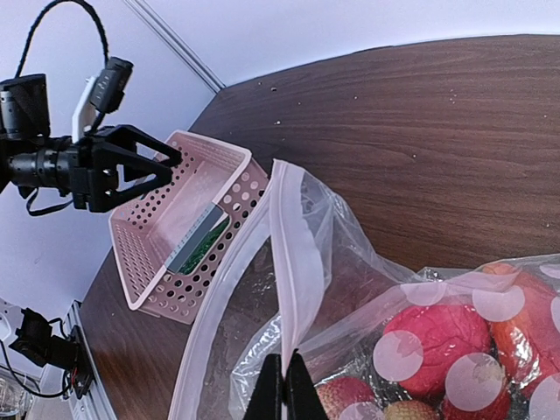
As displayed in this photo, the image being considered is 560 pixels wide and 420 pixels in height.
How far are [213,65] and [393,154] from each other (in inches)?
25.53

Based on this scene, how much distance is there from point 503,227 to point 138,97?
798mm

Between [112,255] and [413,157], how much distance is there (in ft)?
2.078

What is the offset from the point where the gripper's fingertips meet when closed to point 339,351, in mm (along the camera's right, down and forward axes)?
(34, 39, 85)

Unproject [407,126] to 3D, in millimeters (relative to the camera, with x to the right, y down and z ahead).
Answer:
(138, -91, 305)

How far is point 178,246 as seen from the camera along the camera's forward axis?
274mm

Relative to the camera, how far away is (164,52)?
0.702m

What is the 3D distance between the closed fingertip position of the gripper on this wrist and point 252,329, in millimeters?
196

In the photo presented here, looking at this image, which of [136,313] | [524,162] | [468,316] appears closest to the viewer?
[468,316]

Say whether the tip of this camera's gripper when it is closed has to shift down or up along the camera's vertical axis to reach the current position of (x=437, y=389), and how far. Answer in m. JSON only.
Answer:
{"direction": "down", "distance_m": 0.035}

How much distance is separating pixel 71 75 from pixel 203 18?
35.3 centimetres

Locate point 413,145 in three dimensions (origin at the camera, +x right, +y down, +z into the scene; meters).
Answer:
(0.135, -0.065, 0.286)

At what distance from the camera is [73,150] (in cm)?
22.4

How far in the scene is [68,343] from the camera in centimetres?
43.6

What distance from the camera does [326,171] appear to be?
34.0cm

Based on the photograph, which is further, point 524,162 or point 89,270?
point 89,270

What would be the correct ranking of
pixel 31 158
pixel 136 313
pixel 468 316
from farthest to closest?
1. pixel 136 313
2. pixel 31 158
3. pixel 468 316

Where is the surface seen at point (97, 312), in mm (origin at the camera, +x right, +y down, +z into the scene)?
(-384, 215, 502)

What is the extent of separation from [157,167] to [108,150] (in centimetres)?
5.1

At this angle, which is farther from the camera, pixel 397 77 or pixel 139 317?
pixel 139 317

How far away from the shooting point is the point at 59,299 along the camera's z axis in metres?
0.586

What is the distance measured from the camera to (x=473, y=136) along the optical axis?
246 mm

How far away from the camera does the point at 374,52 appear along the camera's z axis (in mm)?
433

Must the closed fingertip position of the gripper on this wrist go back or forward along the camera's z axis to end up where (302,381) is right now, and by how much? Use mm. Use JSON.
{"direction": "back", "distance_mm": 20}

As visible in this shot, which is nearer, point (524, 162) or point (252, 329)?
point (524, 162)

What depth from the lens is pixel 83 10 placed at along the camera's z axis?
51.8cm

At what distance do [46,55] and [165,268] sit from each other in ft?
2.159
